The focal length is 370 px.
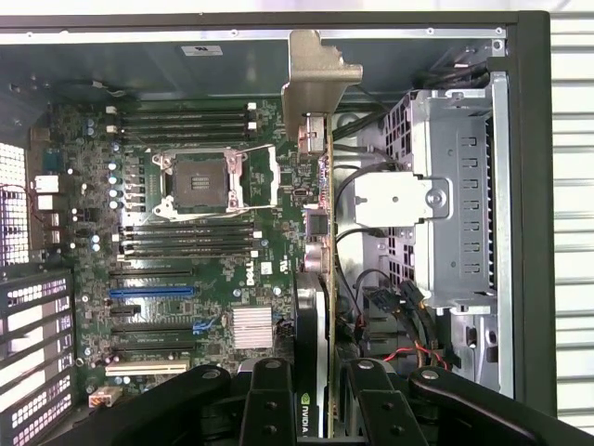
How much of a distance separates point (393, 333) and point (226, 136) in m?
0.262

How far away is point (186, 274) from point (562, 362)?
0.455 meters

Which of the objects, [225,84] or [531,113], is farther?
[225,84]

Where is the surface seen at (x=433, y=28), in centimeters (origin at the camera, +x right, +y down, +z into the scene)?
(9.9, -14.4, 26.1)

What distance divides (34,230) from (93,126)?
12.3 cm

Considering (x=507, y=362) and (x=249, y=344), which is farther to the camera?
(x=249, y=344)

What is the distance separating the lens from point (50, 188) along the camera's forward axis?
364 mm

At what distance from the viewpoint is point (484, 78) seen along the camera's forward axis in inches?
11.12

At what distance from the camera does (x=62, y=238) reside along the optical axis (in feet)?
1.255

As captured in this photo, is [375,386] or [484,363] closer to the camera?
[375,386]

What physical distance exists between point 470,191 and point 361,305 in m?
0.159

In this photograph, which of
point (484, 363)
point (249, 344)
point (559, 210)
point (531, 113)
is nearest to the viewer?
point (531, 113)

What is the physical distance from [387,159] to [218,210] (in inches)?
7.55

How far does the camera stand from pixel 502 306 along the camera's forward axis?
0.859 ft

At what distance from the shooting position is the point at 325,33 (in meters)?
0.256

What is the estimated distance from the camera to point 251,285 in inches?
15.77

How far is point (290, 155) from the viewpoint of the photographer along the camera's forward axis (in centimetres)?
40.0

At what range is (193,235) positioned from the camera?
1.299 ft

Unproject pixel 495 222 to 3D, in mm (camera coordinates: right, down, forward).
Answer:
(148, -4, 269)

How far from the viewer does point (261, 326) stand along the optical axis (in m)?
0.397

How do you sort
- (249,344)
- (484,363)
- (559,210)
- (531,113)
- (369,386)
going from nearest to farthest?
(369,386)
(531,113)
(484,363)
(249,344)
(559,210)

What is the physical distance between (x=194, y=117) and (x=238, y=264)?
0.166 m

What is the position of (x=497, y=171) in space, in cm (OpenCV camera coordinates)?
(14.4, -4.0, 26.0)
